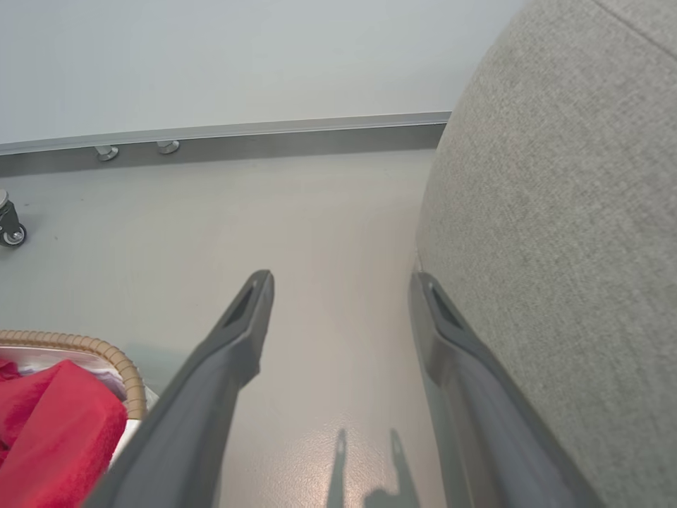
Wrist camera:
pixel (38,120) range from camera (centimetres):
49
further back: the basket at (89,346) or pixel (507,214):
basket at (89,346)
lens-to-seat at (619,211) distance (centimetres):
11
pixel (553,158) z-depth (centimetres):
14
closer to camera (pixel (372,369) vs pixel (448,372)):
pixel (448,372)
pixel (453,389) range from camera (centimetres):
8
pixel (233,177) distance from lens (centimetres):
56
